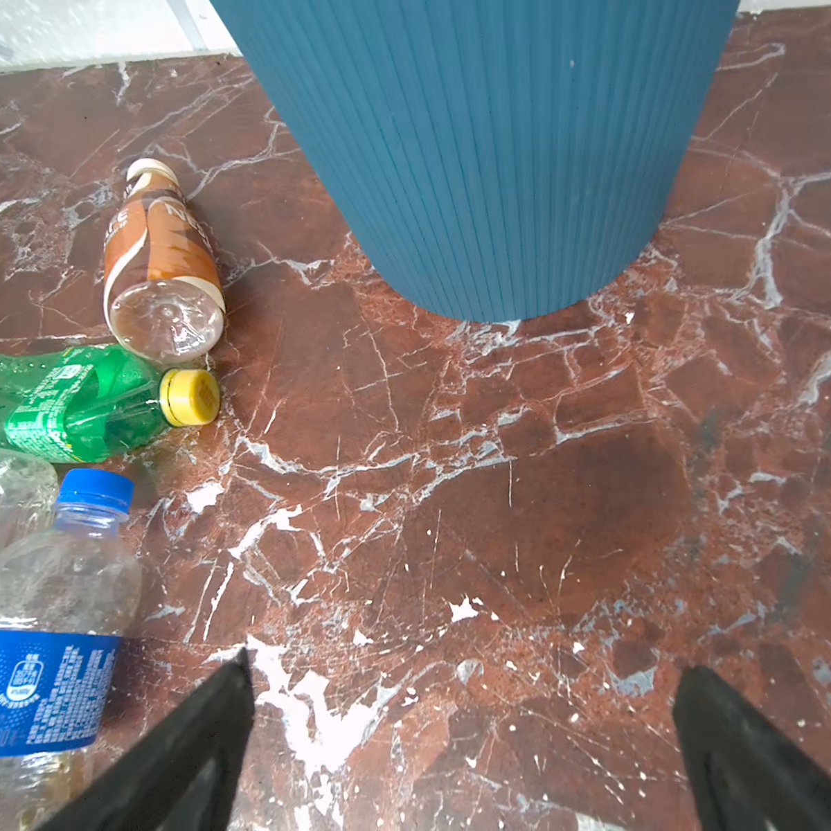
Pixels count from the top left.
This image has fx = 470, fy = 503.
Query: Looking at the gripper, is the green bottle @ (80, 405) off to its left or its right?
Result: left
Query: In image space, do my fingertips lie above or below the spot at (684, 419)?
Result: below
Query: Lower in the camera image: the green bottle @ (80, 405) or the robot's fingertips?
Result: the robot's fingertips
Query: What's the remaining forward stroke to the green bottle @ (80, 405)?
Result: around 167 mm
